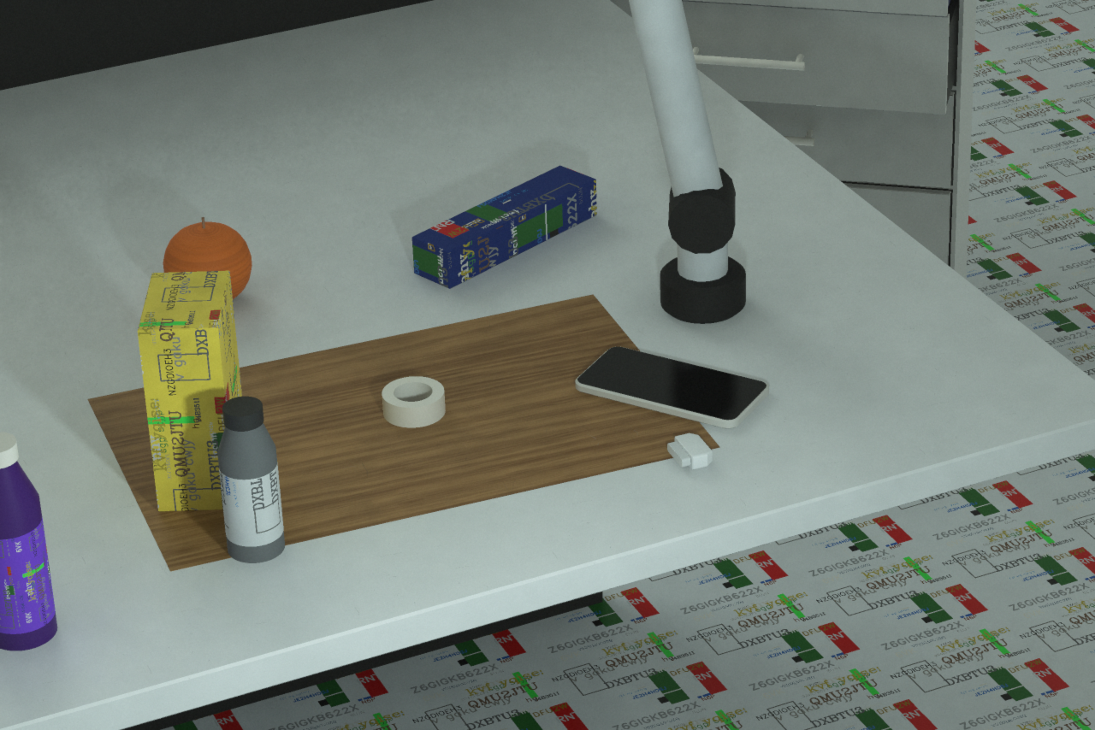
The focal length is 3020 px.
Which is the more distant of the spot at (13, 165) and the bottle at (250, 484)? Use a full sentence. Depth comparison of the spot at (13, 165) and the bottle at (250, 484): the farther is the spot at (13, 165).
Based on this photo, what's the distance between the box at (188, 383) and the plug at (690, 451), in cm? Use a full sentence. The straight-line distance between the box at (188, 383) and the plug at (690, 451) is 40 centimeters.
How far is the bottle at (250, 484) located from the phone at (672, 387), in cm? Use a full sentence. The real-world distance between the bottle at (250, 484) and the phone at (672, 387) is approximately 40 centimeters.
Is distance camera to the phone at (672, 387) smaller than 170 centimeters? no
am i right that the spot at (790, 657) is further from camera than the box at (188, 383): yes
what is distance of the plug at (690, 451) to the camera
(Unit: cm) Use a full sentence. The distance between the lens and the plug at (690, 451) is 238 centimeters.
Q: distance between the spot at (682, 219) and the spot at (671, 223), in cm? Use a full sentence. distance from the spot at (682, 219) to the spot at (671, 223) is roughly 1 centimeter
